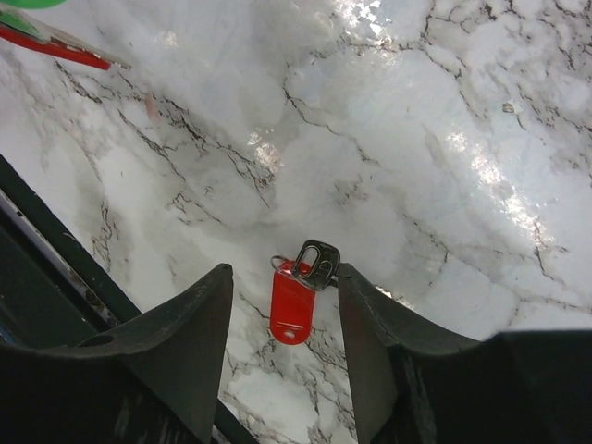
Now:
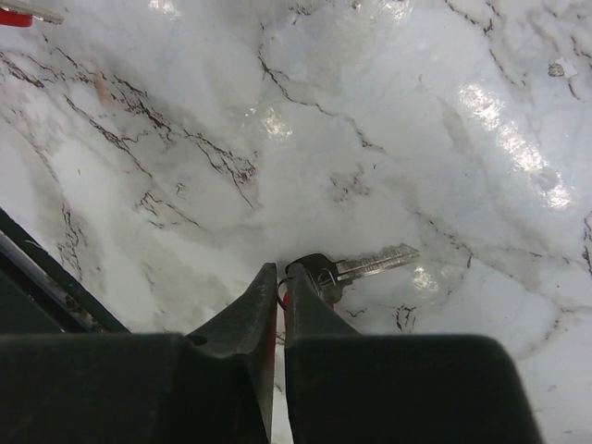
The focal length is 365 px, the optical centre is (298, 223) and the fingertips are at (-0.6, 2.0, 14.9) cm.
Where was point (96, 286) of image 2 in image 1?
[122, 276]
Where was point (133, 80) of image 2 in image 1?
[178, 100]
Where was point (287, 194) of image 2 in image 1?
[299, 197]
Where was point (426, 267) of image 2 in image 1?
[411, 261]
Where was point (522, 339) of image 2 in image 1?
[490, 325]
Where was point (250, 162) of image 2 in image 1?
[270, 170]
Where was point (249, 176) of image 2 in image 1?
[268, 181]
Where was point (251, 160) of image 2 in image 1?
[271, 168]
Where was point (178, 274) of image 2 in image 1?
[199, 266]
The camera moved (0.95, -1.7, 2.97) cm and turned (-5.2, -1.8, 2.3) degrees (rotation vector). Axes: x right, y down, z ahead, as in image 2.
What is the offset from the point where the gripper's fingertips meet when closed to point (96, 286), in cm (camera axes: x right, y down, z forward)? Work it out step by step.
In image 1: (122, 276)
Lens distortion: small
With the camera's turn undone = (122, 276) rotated by (5.2, 1.8, -2.3) degrees = (139, 249)
Parallax in x = 139 − 96 = 43 px
Pixels from centre = 139 − 298 = -159 px
Depth = (focal length × move right − pixels from centre × move ahead) / parallax = (365 × 0.95 − (-159) × 2.97) / 43 = (346.75 − (-472.23)) / 43 = 818.98 / 43 = 19.0 cm
Right of the camera = (x − centre x) × depth / focal length = (96 − 298) × 19.0 / 365 = -10.5 cm
Down from the camera = (y − centre y) × depth / focal length = (286 − 223) × 19.0 / 365 = 3.3 cm
Offset = (right, down, depth) − fingertips = (-10.5, 3.3, 19.0) − (-0.6, 2.0, 14.9) = (-9.9, 1.3, 4.1) cm
If I closed now, would that point be between the fingertips? no
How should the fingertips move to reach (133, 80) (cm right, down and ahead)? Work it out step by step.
In image 1: (178, 100)
Lens distortion: small
With the camera's turn undone = (178, 100) rotated by (5.2, 1.8, -2.3) degrees = (181, 68)
Parallax in x = 181 − 133 = 48 px
Pixels from centre = 181 − 298 = -117 px
Depth = (focal length × move right − pixels from centre × move ahead) / parallax = (365 × 0.95 − (-117) × 2.97) / 48 = (346.75 − (-347.49)) / 48 = 694.24 / 48 = 14.5 cm
Right of the camera = (x − centre x) × depth / focal length = (133 − 298) × 14.5 / 365 = -6.6 cm
Down from the camera = (y − centre y) × depth / focal length = (80 − 223) × 14.5 / 365 = -5.7 cm
Offset = (right, down, depth) − fingertips = (-6.6, -5.7, 14.5) − (-0.6, 2.0, 14.9) = (-6.0, -7.7, -0.4) cm
If I closed now, would that point be between the fingertips? no
